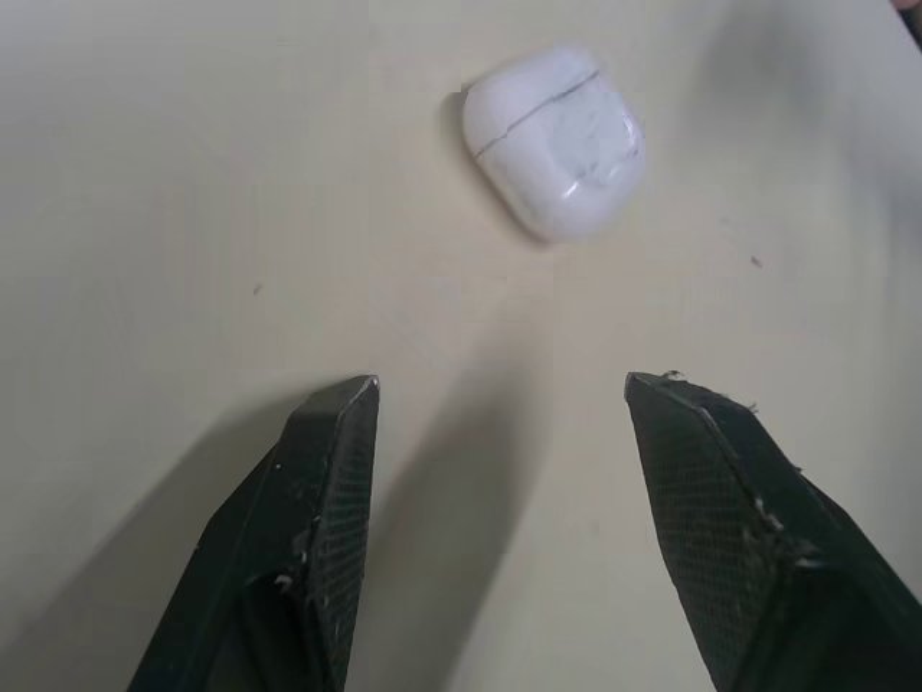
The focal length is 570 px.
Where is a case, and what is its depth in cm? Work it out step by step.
Pixel: (555, 136)
Opposite edges: (506, 68), (610, 218)
Size in the image = √((610 − 506)² + (218 − 68)²) = 183 px
Real size ≈ 4.3 cm
Depth = focal length × real size / size in the image = 570 × 4.3 / 183 = 13.4 cm
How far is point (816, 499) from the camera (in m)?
0.063
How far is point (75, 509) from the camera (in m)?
0.077
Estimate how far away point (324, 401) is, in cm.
9.1
